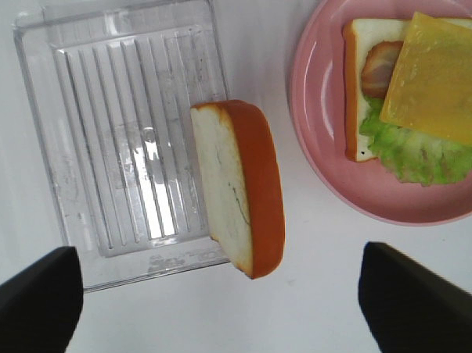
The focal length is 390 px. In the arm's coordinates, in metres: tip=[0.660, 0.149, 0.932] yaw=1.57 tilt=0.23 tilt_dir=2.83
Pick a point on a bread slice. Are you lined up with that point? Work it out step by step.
Bread slice: pixel (236, 152)
Spot straight below the gripper: (197, 174)
Gap right in the image ≈ 0.014 m
Gap up in the image ≈ 0.030 m
Image right, in the arm's axes = (cos(yaw), sin(yaw)) = (cos(1.57), sin(1.57)) = (0.001, 1.000)
Image up, in the arm's axes = (-sin(yaw), cos(yaw)) = (-1.000, 0.001)
Move = gap right * image right + gap up * image up = 0.014 * (0.001, 1.000) + 0.030 * (-1.000, 0.001) = (-0.030, 0.014) m
Target = tip + move = (0.660, 0.149) + (-0.030, 0.014) = (0.630, 0.163) m
Length of the move = sqrt((-0.030)^2 + 0.014^2) = 0.033 m
Lined up (within 0.02 m)? 0.033 >= 0.02, so no
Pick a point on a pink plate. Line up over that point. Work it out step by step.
Pink plate: pixel (365, 185)
Spot straight below the gripper: (197, 174)
Gap right in the image ≈ 0.137 m
Gap up in the image ≈ -0.007 m
Image right, in the arm's axes = (cos(yaw), sin(yaw)) = (cos(1.57), sin(1.57)) = (0.001, 1.000)
Image up, in the arm's axes = (-sin(yaw), cos(yaw)) = (-1.000, 0.001)
Move = gap right * image right + gap up * image up = 0.137 * (0.001, 1.000) + (-0.007) * (-1.000, 0.001) = (0.007, 0.137) m
Target = tip + move = (0.660, 0.149) + (0.007, 0.137) = (0.667, 0.286) m
Length of the move = sqrt(0.007^2 + 0.137^2) = 0.137 m
Lined up already (within 0.02 m)? 0.137 >= 0.02, so no
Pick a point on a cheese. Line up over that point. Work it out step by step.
Cheese: pixel (429, 94)
Spot straight below the gripper: (197, 174)
Gap right in the image ≈ 0.167 m
Gap up in the image ≈ 0.066 m
Image right, in the arm's axes = (cos(yaw), sin(yaw)) = (cos(1.57), sin(1.57)) = (0.001, 1.000)
Image up, in the arm's axes = (-sin(yaw), cos(yaw)) = (-1.000, 0.001)
Move = gap right * image right + gap up * image up = 0.167 * (0.001, 1.000) + 0.066 * (-1.000, 0.001) = (-0.066, 0.167) m
Target = tip + move = (0.660, 0.149) + (-0.066, 0.167) = (0.594, 0.316) m
Length of the move = sqrt((-0.066)^2 + 0.167^2) = 0.180 m
Lined up already (within 0.02 m)? 0.180 >= 0.02, so no
